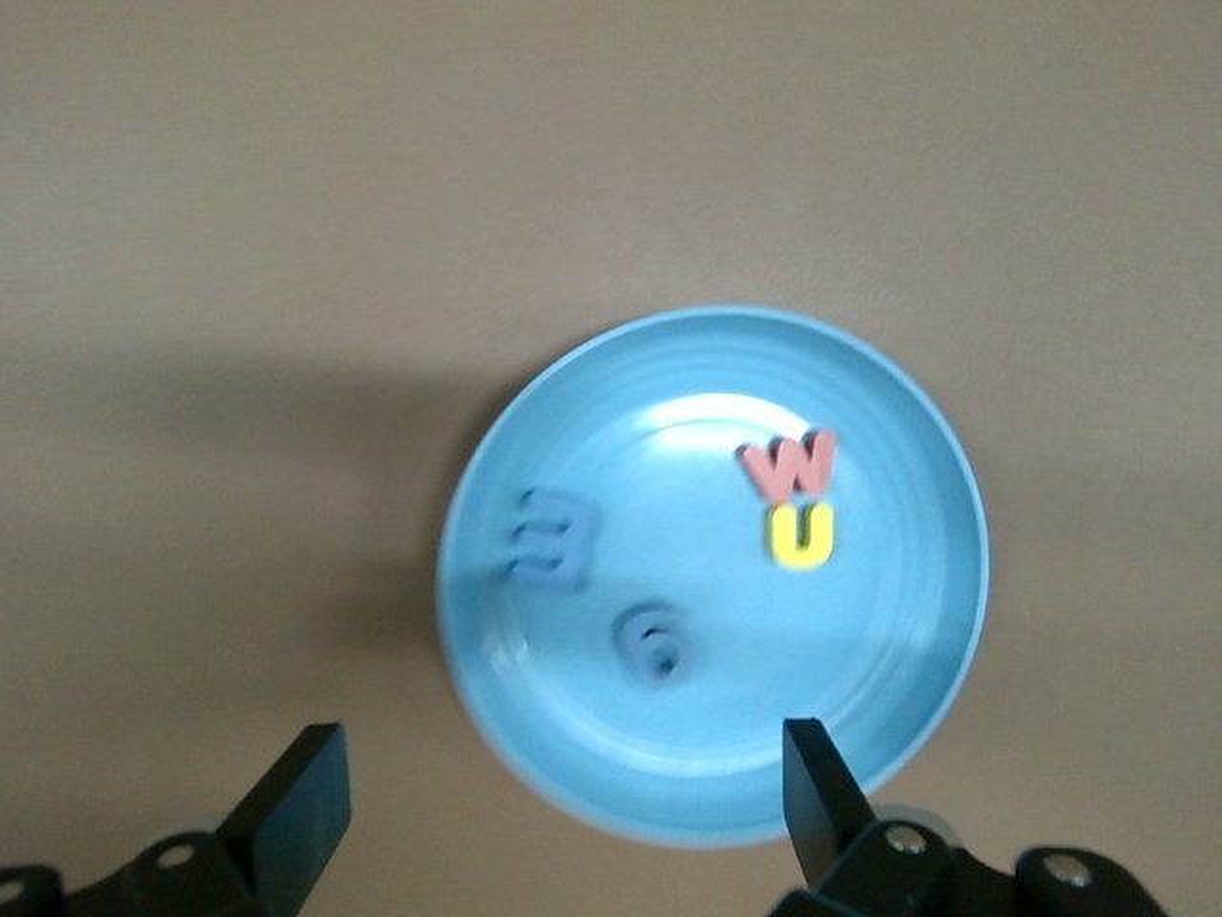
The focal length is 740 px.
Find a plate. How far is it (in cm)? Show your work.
Position in the image: (860, 633)
Edge pixels: (462, 697), (963, 451)
Size in the image = √((963 - 462)² + (697 - 451)²) = 558 px
Real size ≈ 19.8 cm
Depth = focal length · real size / size in the image = 740 · 19.8 / 558 = 26.3 cm
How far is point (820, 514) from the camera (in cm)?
27.5
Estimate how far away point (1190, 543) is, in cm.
29.5
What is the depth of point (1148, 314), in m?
0.282
